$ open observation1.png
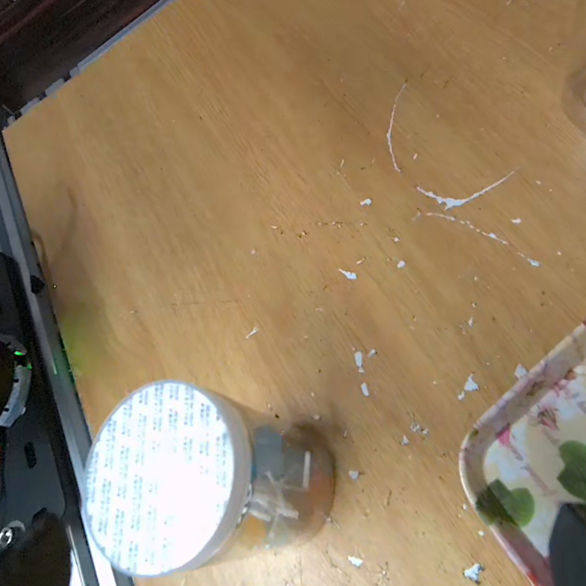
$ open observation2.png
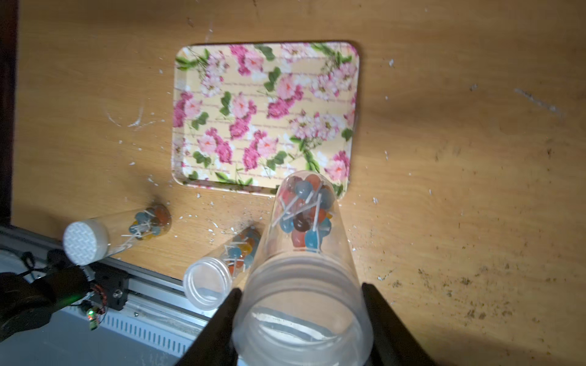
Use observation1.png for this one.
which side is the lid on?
left
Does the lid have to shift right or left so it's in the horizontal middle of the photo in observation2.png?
right
